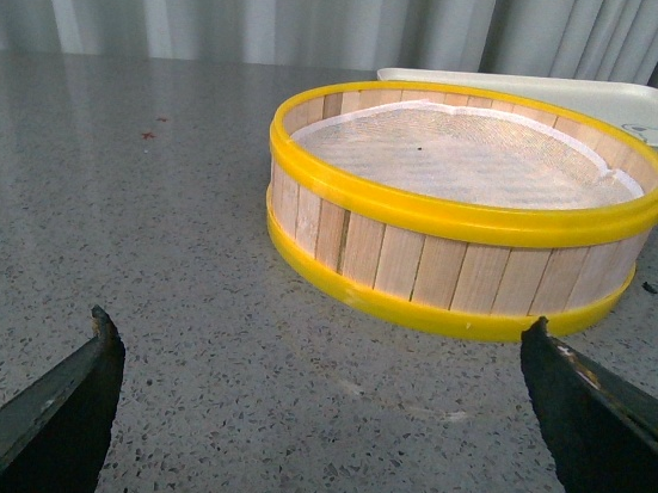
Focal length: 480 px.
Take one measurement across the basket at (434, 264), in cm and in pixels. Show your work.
True span: about 18.3 cm
Edges: (270, 183), (646, 239)
Apparent span = sqrt((646 - 270)^2 + (239 - 183)^2) = 380 px
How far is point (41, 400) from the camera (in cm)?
7.4
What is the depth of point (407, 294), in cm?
21.8
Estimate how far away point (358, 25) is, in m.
0.699
